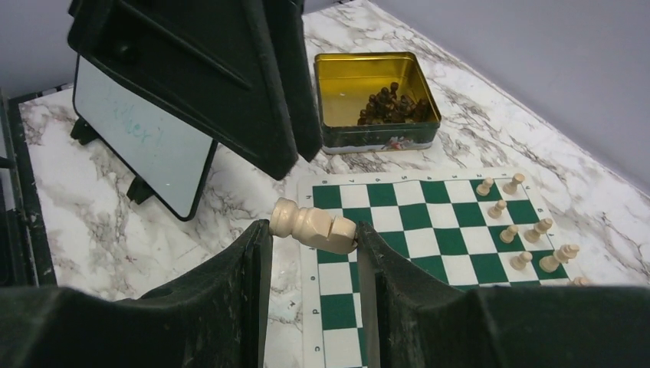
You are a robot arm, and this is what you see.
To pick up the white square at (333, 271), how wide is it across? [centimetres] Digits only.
3.5
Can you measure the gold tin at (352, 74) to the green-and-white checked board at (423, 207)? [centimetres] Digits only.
26.9
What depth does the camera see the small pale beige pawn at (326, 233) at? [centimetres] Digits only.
13.9
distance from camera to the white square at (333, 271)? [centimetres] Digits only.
38.7
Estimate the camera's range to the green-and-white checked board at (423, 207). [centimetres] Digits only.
44.0
